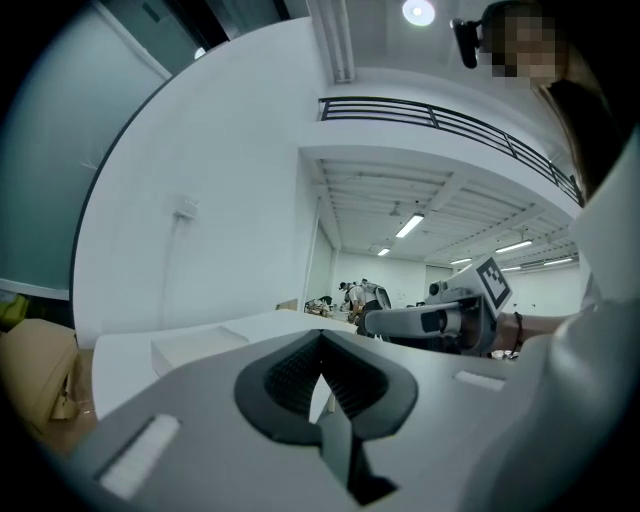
**how far is it the point at (x=252, y=285) to the point at (x=272, y=294)
Measure in metres. Round it.**
0.3 meters

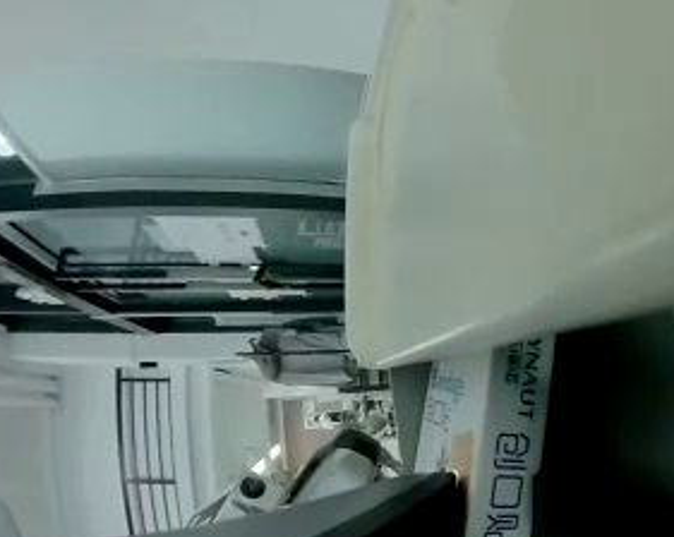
**how far is it the package at (x=492, y=495) to the point at (x=195, y=449)
Measure in metres. Round it.**
5.0 meters

